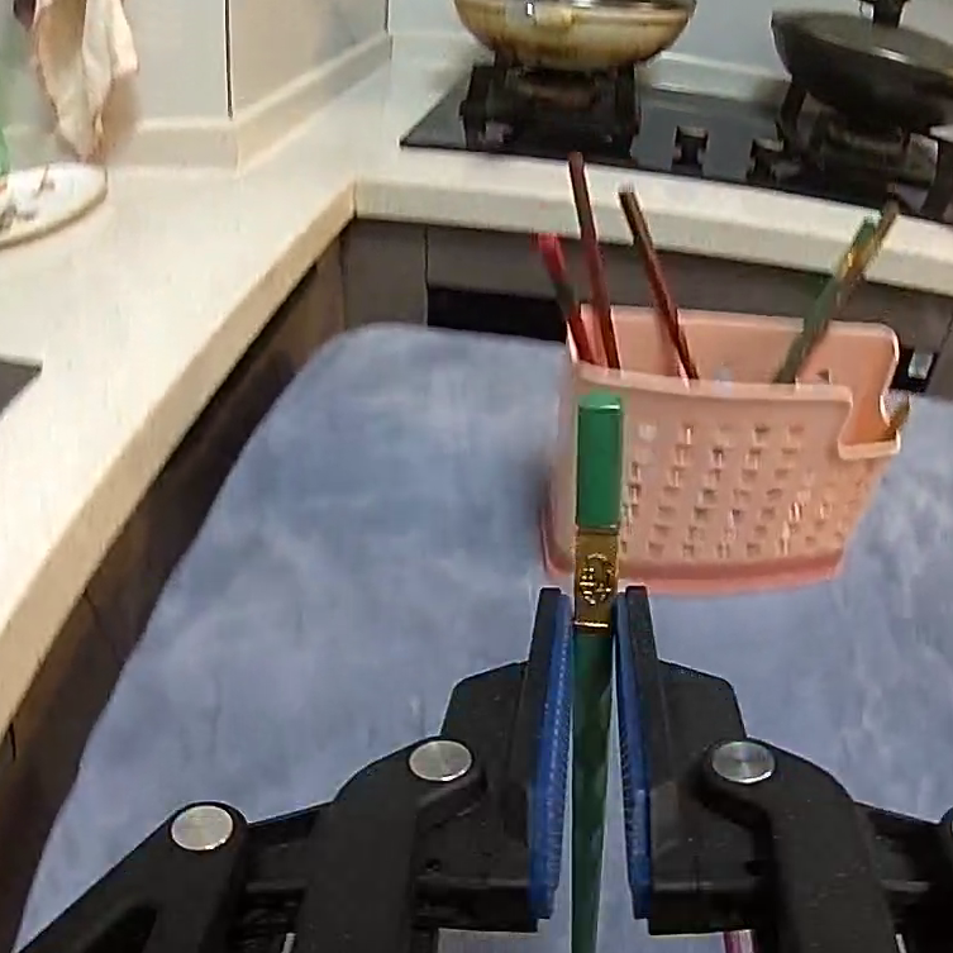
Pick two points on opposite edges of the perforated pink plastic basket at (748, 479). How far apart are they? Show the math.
Real size ≈ 16.0 cm
Edges: (713, 590), (733, 314)
Size in the image = √((733 - 713)² + (590 - 314)²) = 277 px
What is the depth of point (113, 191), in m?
0.691
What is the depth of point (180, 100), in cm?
70.7
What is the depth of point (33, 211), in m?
0.619
